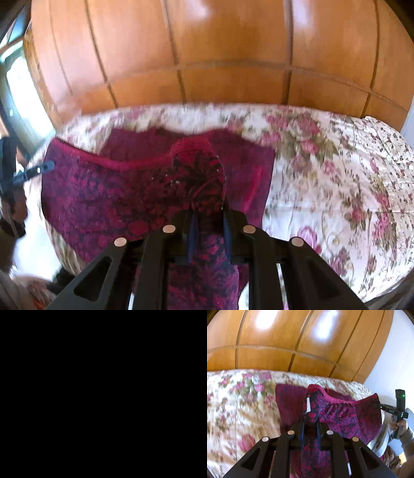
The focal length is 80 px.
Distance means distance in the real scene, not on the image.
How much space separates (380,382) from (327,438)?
1.330m

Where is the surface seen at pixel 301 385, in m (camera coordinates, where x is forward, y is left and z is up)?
(0.432, 0.048, 0.045)

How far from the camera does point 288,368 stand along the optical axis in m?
0.548

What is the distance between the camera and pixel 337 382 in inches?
26.75

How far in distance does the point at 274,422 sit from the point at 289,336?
1.521 ft

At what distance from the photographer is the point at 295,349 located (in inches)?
18.50

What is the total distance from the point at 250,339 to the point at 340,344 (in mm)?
638

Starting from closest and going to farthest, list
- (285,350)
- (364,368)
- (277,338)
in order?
1. (277,338)
2. (285,350)
3. (364,368)

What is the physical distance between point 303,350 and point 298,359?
7.9cm

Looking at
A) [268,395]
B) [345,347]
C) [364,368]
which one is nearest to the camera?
[268,395]

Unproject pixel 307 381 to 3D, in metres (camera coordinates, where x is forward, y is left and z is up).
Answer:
(0.479, 0.019, 0.069)

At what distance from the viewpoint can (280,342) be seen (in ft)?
1.327

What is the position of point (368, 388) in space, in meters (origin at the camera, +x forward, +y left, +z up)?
(1.076, -0.917, 0.096)

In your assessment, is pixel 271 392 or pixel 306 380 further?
pixel 306 380

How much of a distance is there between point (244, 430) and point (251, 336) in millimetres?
471

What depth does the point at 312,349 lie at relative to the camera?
514 millimetres

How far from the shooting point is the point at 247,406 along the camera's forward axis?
0.734 ft

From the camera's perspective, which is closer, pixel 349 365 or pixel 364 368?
pixel 349 365

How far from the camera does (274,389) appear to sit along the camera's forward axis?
336 mm

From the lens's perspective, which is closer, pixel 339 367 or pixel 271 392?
pixel 271 392

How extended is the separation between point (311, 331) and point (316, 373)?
13.50 inches

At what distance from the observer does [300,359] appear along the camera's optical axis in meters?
0.538

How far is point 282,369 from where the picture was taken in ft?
1.746
